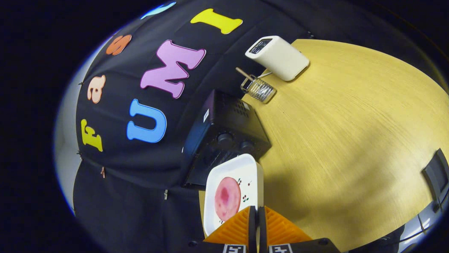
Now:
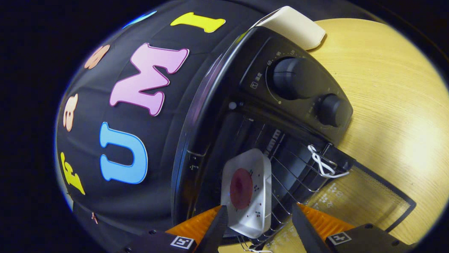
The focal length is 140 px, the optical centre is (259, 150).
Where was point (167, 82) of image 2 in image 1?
[187, 75]
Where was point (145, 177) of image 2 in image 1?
[161, 138]
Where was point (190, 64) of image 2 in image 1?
[206, 62]
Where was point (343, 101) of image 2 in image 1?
[245, 143]
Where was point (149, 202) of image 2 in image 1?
[159, 157]
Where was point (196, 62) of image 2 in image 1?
[211, 61]
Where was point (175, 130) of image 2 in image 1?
[190, 110]
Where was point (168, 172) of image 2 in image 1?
[180, 137]
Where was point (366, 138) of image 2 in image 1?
[270, 155]
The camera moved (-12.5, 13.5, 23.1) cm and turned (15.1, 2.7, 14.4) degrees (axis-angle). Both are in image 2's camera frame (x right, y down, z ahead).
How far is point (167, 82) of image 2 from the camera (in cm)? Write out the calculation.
Match in image 1: (187, 75)
Lens distortion: too large to triangulate
Estimated depth: about 42.7 cm
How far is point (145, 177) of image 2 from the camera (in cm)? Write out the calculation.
Match in image 1: (161, 138)
Lens distortion: too large to triangulate
Estimated depth: about 51.1 cm
